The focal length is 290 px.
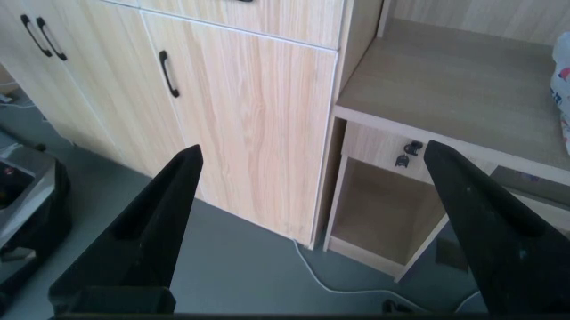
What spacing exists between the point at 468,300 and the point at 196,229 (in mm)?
1035

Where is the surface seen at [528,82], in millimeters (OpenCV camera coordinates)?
(529, -186, 628)

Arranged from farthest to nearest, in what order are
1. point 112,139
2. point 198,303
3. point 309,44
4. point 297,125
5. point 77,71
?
point 112,139, point 198,303, point 77,71, point 297,125, point 309,44

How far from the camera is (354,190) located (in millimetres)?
1138

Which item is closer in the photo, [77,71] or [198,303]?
[77,71]

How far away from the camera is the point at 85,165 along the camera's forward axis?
1422mm

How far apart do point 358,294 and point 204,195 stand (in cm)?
67.1

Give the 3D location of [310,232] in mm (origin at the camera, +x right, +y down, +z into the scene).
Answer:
(81, 222, 976)

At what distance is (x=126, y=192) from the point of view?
1.31 metres

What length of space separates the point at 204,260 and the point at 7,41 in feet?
3.28

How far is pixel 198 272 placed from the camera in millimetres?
1071

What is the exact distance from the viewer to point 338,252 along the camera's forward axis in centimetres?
109.6

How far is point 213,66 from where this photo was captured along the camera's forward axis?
631 millimetres

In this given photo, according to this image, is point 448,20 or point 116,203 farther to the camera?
point 116,203

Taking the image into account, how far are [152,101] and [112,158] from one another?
616 mm

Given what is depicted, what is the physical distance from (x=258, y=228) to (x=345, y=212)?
35.3 cm

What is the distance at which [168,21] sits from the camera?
23.44 inches

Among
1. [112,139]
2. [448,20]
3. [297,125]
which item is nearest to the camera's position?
[297,125]

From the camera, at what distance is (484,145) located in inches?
20.05

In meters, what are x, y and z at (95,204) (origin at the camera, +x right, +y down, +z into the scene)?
(-0.855, 0.167, 1.285)

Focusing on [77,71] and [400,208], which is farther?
[400,208]

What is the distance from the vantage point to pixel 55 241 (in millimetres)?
1188

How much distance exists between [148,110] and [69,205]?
0.78m
